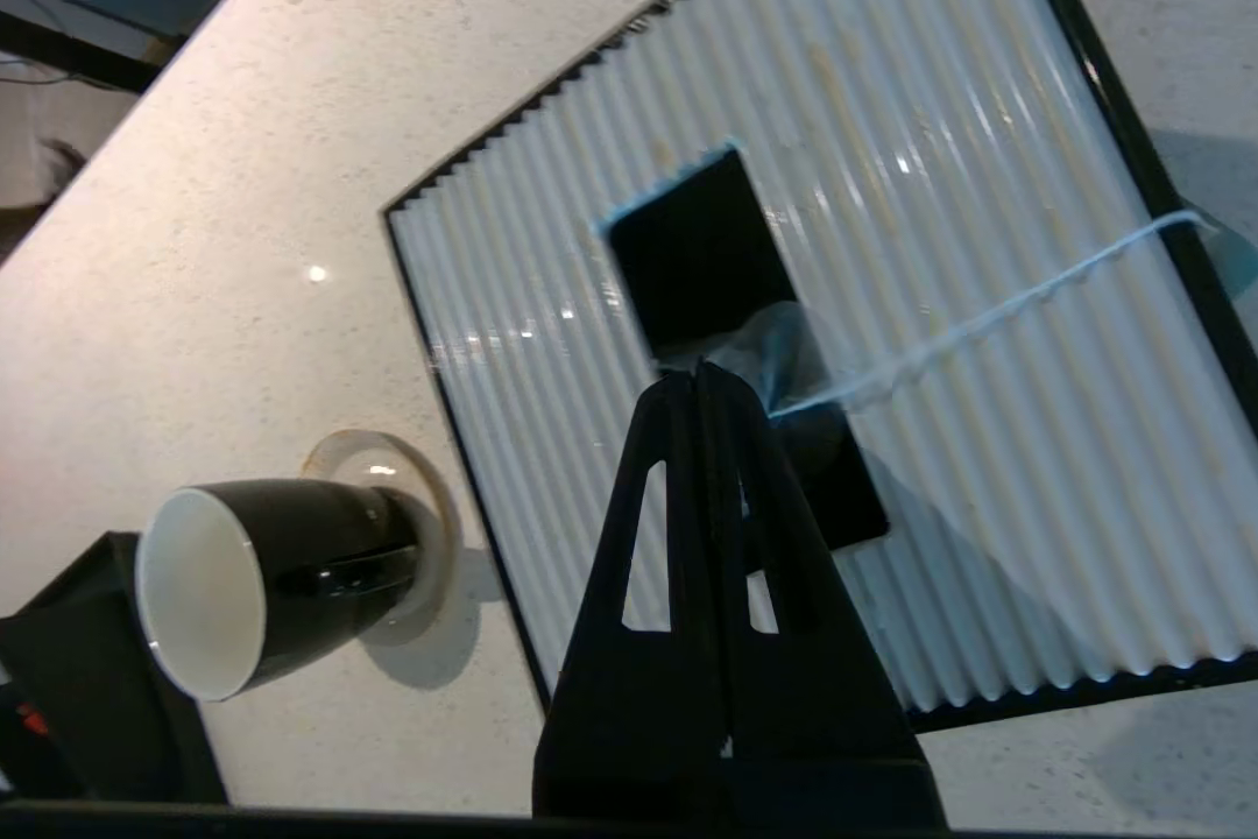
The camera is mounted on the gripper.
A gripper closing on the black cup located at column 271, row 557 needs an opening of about 83 millimeters.
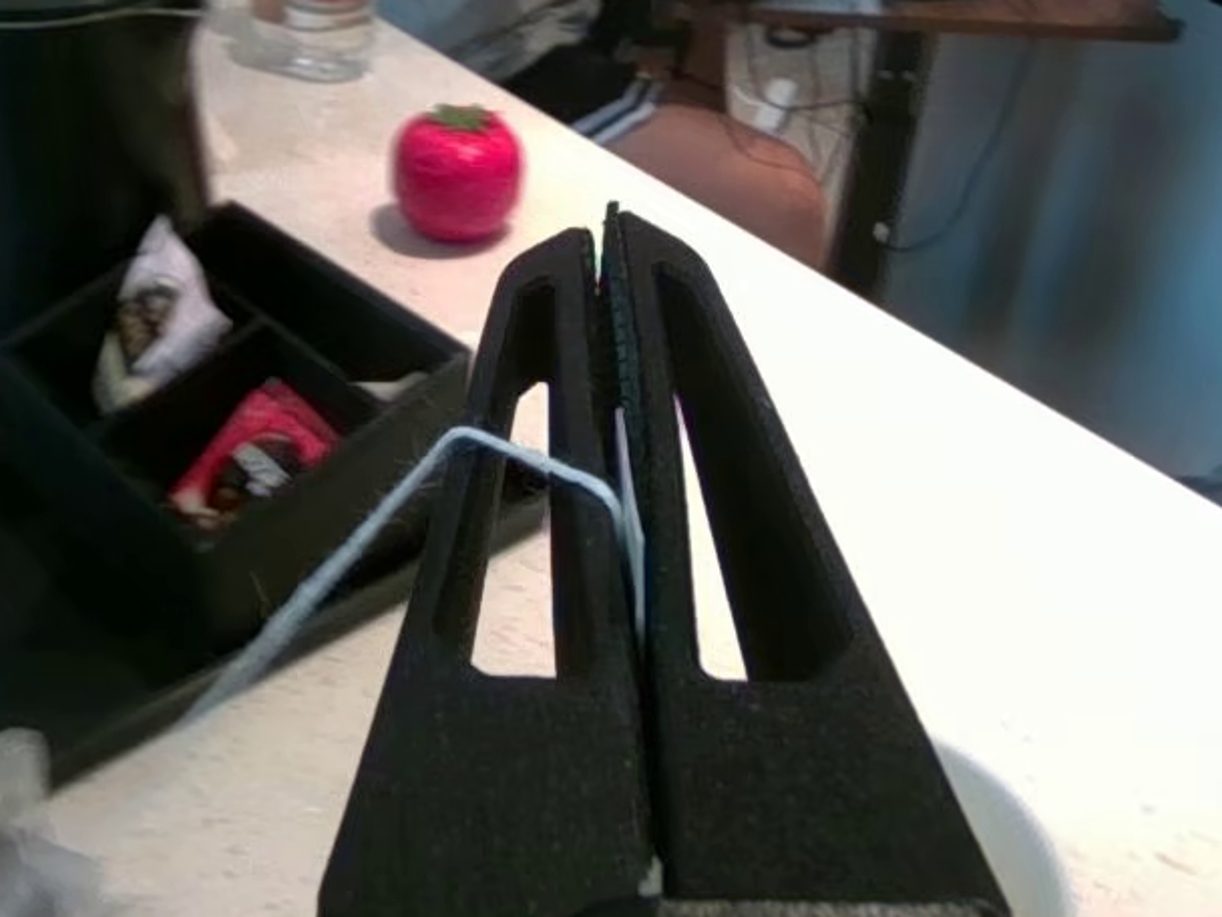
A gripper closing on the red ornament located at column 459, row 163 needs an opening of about 70 millimeters.
